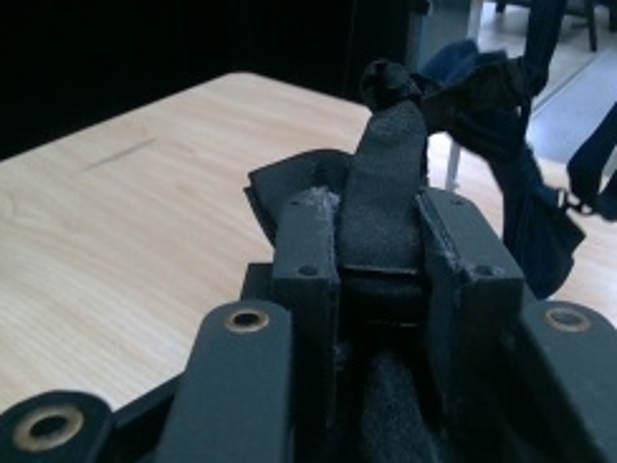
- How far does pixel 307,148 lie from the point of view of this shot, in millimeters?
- 531 mm
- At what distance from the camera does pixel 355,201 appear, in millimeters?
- 110 mm
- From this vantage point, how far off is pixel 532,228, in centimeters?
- 22.8 cm
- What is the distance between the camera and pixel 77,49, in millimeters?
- 1244 mm
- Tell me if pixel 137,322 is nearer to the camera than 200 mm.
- Nope
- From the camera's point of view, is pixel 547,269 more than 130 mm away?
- Yep
